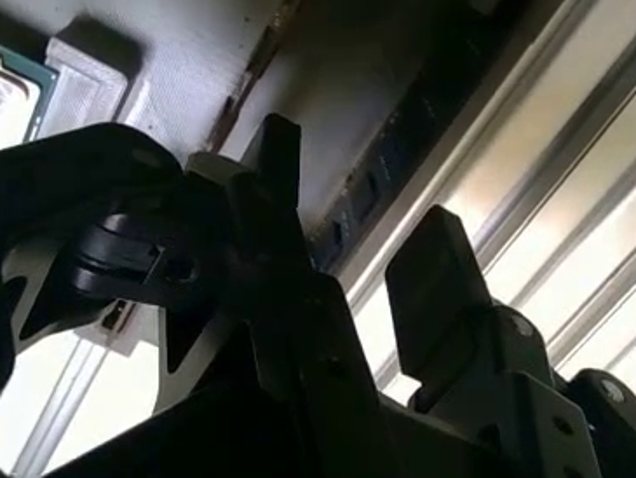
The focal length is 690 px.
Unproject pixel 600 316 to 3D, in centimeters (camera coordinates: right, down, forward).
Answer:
(8.1, 2.2, 19.6)

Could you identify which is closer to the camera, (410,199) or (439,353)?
(439,353)

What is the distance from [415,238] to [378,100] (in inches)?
1.27

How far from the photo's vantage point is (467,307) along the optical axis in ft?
0.398

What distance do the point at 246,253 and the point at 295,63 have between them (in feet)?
0.215

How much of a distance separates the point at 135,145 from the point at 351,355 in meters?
0.049

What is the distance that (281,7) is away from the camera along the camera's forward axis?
0.144 m

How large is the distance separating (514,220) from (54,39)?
0.119 meters

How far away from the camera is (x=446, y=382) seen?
11.7cm

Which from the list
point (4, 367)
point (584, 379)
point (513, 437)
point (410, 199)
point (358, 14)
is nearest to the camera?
point (4, 367)

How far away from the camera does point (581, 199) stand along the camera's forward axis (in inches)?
6.97

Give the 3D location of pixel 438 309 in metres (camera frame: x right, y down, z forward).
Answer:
(0.022, 0.013, 0.128)

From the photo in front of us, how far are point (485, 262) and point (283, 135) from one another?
0.262 ft

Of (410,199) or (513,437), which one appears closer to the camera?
(513,437)

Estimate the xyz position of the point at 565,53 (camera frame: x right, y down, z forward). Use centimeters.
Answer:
(5.8, -4.3, 15.8)

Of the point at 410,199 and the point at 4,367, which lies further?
the point at 410,199

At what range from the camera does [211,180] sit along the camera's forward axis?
0.375 feet

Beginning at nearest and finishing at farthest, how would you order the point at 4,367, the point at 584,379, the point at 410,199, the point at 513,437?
the point at 4,367 → the point at 513,437 → the point at 584,379 → the point at 410,199

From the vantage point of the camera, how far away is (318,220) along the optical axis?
0.559ft

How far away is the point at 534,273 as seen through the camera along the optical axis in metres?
0.189

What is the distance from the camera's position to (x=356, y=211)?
161 mm

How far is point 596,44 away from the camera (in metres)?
0.157

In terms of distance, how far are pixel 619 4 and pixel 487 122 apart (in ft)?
0.128
